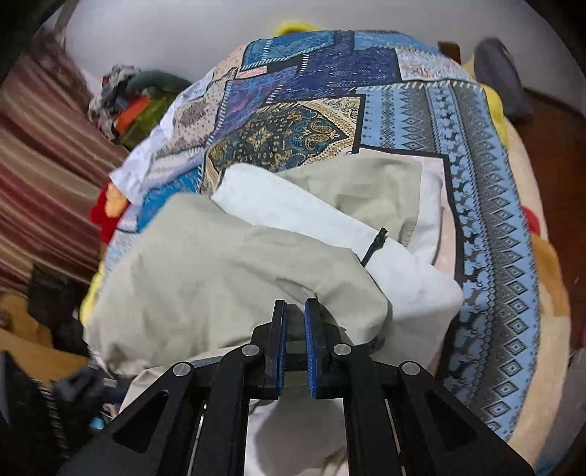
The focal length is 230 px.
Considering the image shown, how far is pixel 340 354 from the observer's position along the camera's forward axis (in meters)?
0.07

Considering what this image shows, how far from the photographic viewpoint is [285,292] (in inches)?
4.77

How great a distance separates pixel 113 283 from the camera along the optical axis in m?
0.14

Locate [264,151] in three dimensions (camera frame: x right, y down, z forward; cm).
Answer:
(-3.6, -11.3, 24.5)

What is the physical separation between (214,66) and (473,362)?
5.713 ft

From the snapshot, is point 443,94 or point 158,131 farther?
point 158,131

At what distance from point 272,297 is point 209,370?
6.0cm

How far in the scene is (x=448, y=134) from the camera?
6.95 inches

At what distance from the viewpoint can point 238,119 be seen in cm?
40.3

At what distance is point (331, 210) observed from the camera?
0.440ft

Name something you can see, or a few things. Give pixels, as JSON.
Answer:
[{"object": "patchwork bedspread", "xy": [487, 190]}]

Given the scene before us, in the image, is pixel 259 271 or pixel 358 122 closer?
pixel 259 271

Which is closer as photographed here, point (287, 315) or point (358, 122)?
point (287, 315)

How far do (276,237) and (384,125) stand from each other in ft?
0.63

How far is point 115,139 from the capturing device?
1.15 meters

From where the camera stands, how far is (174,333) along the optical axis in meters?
0.13

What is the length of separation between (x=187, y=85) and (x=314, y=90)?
5.107 ft

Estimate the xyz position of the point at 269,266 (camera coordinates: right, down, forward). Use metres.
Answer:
(-0.015, 0.010, 0.124)
